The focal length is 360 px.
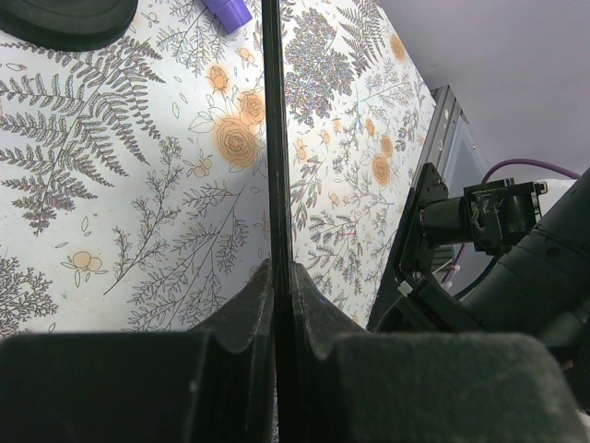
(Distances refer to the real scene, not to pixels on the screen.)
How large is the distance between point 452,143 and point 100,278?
1.948 ft

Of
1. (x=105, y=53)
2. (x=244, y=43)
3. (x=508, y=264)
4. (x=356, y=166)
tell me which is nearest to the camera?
(x=508, y=264)

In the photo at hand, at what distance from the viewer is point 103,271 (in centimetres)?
22.4

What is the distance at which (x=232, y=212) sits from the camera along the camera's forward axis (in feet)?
0.970

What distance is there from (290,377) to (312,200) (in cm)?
27.8

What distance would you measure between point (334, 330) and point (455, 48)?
0.641 metres

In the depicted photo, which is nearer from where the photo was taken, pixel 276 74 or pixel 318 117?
pixel 276 74

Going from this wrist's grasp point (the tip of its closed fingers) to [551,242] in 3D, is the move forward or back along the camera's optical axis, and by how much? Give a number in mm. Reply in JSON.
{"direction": "forward", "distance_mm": 29}

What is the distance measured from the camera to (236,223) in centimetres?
29.7

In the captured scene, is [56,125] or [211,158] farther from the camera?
[211,158]

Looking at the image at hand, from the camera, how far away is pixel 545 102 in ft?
1.958

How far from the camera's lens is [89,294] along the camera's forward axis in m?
0.217

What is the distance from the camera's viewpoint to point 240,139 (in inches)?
12.26

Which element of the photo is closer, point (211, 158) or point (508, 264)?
point (508, 264)

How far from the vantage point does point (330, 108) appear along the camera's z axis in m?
0.404

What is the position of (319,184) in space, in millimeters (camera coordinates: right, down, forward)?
(33, -42, 373)

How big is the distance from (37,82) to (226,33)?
0.538ft

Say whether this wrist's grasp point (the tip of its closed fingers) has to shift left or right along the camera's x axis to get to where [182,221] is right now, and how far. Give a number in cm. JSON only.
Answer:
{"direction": "left", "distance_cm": 7.6}

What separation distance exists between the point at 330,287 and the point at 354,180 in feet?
0.426

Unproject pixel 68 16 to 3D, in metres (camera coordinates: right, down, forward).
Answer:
(-0.133, -0.127, 0.217)

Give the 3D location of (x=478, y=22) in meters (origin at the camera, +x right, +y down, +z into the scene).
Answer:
(0.287, -0.303, 0.535)

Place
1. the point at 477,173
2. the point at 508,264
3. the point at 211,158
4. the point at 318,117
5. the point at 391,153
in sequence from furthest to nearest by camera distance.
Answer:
1. the point at 477,173
2. the point at 391,153
3. the point at 318,117
4. the point at 211,158
5. the point at 508,264

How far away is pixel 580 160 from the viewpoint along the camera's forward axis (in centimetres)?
65.6

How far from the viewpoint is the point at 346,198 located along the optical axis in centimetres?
40.0

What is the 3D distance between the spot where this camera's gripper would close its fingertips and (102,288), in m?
0.136

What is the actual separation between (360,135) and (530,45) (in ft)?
1.092

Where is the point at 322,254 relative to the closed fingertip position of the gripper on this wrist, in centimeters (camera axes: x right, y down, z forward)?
(3.6, 1.1, 21.2)
